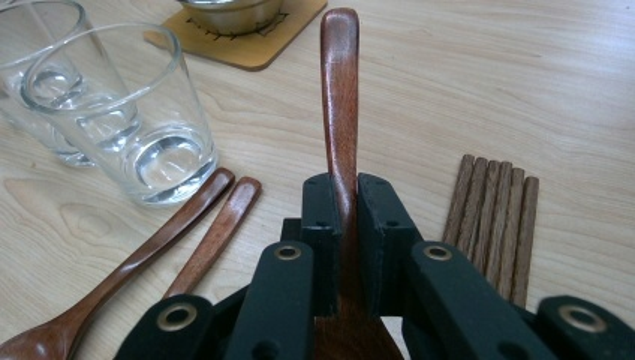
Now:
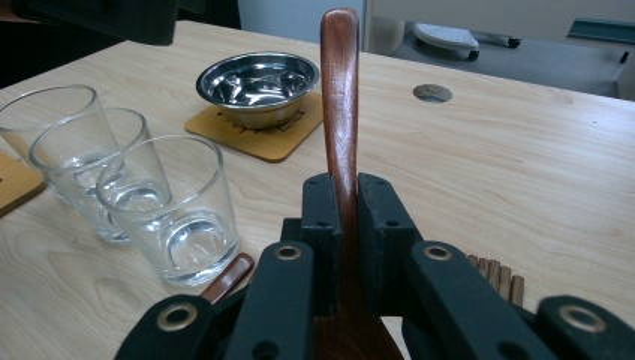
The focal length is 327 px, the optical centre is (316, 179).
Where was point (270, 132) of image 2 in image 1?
[248, 38]
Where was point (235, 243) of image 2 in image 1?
[213, 158]
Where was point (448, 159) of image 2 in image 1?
[454, 58]
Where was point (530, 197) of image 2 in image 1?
[548, 94]
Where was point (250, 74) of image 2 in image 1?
out of view
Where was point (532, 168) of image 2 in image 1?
[551, 63]
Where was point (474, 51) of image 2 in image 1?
out of view
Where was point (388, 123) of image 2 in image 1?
[385, 22]
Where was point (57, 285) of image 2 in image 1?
[17, 213]
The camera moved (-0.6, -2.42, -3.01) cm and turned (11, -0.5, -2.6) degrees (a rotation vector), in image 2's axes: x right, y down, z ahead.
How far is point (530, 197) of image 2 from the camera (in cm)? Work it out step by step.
In image 1: (548, 94)
Lens distortion: small
Without the rotation = (548, 94) rotated by (-11, 0.5, 2.6) degrees = (548, 169)
Shift in y = 169 - 197 = -28 px
Pixels from centre = 169 - 179 = -10 px
Depth = (focal length * move down - pixels from centre * move ahead) / shift = (327 * (-2.42) - (-10) * (-3.01)) / (-28) = (-791.34 - 30.1) / (-28) = -821.44 / (-28) = 29.3 cm
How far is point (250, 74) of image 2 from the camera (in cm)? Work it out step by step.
In image 1: out of view, so can't triangulate
Depth by eye ≈ 39.6 cm
